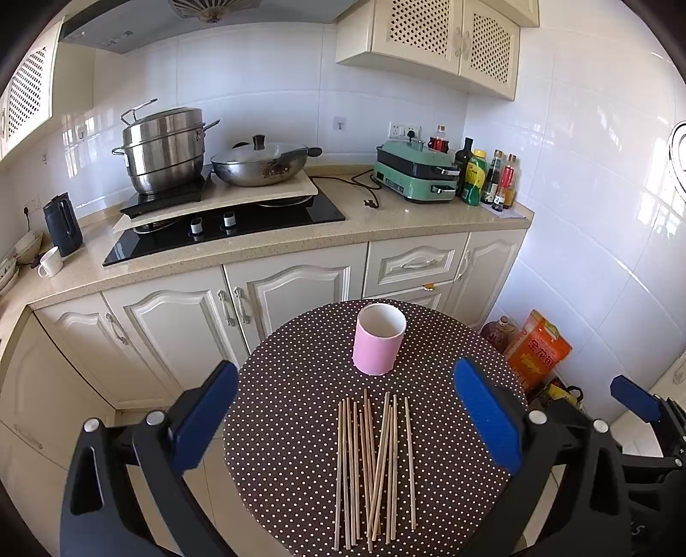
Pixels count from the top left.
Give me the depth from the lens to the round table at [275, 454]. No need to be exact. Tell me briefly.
It's 0.34 meters away.
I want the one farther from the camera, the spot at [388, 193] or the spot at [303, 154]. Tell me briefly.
I'd go with the spot at [388, 193].
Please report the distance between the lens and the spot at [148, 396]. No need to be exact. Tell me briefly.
Maybe 0.84 meters.
